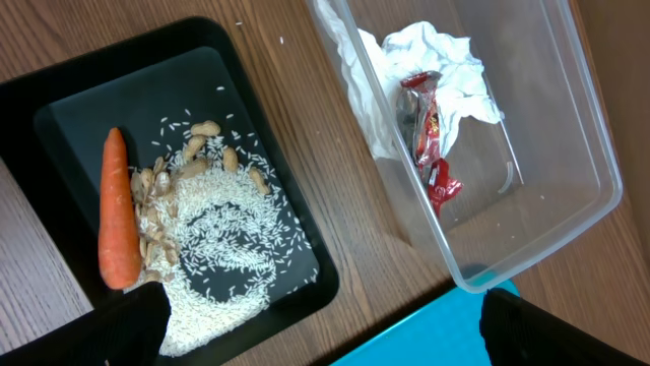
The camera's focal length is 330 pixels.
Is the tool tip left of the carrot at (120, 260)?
No.
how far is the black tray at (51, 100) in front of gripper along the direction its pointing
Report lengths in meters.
Approx. 0.204 meters.
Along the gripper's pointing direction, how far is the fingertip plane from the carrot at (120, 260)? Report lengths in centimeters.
Looks like 14.3 centimeters.
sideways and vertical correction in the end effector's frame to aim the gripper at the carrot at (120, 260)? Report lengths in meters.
Go 0.169 meters left and 0.103 meters down.
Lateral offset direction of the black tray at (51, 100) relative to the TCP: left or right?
Confirmed: left.
